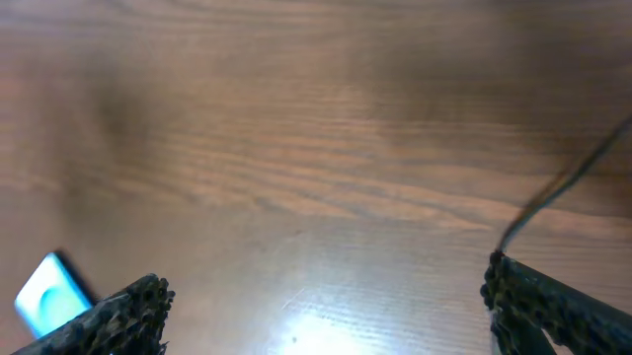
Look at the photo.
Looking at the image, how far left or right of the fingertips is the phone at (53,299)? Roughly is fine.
left by 29cm
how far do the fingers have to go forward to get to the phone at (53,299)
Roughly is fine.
~19cm
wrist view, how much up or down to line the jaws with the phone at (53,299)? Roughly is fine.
down by 20cm
